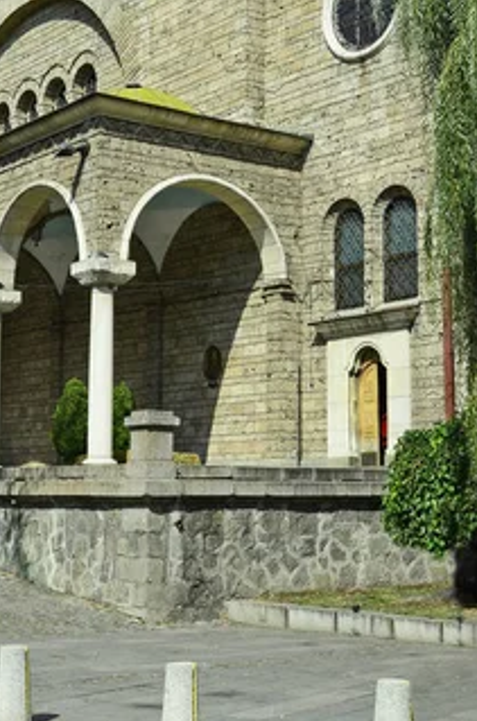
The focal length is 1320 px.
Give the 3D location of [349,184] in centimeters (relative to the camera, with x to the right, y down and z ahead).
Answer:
(183, -291, 2163)

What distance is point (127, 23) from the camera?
2621 cm

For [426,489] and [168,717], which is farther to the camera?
[426,489]

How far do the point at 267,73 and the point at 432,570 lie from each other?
985 cm

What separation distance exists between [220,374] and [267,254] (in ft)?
8.02

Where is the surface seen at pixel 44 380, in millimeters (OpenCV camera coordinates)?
(-4147, 428, 28167)

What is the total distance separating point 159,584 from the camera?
1605 centimetres

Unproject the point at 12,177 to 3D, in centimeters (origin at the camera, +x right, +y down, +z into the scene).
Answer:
(-377, -305, 2175)

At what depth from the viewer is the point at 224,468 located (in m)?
16.6

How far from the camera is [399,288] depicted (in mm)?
20782

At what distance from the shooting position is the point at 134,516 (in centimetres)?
1624

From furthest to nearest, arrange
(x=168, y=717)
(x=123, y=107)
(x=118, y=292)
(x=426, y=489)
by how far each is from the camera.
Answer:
(x=118, y=292), (x=123, y=107), (x=426, y=489), (x=168, y=717)

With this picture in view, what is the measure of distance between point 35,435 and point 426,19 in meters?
17.7

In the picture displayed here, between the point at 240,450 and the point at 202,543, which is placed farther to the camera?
the point at 240,450

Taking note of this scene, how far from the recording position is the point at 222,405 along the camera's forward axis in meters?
23.1

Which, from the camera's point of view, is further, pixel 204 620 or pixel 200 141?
pixel 200 141

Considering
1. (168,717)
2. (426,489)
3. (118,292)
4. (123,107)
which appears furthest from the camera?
(118,292)

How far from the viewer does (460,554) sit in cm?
1703

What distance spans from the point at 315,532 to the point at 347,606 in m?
1.74

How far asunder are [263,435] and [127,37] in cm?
912

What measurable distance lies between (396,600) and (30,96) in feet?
56.3

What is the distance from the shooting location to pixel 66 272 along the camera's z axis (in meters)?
27.5

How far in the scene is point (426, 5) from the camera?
40.7 feet
